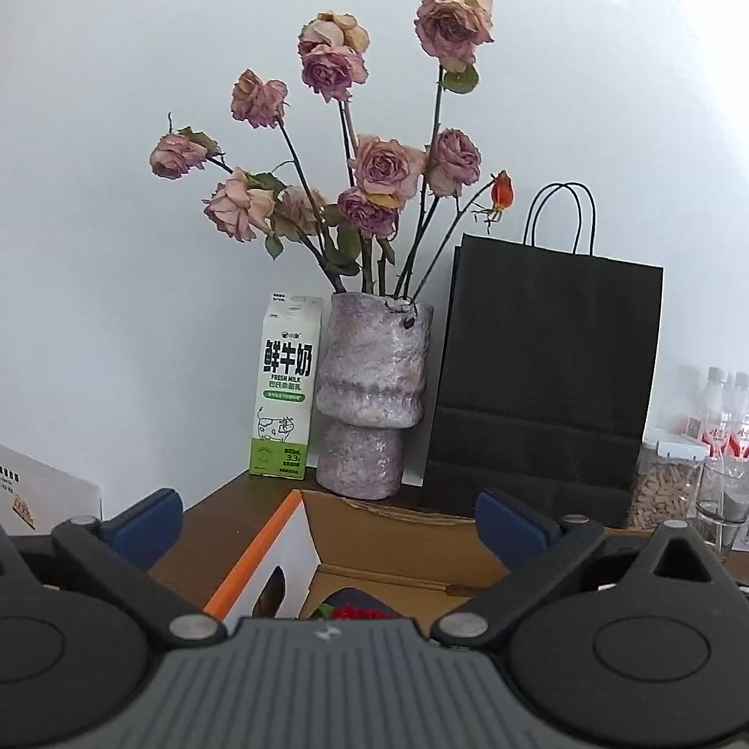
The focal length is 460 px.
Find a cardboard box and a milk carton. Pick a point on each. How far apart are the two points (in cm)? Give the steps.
Cardboard box: at (421, 563), depth ≈ 34.6 cm
Milk carton: at (291, 329), depth ≈ 55.9 cm
Gap across the image ≈ 24.1 cm
Depth gap = 55.9 - 34.6 = 21.3 cm
Straight-line distance = √(gap across the image² + depth gap²) = √(24.1² + 21.3²) = 32.2 cm
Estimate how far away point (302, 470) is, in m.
0.58
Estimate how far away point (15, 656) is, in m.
0.04
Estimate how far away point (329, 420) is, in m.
0.58
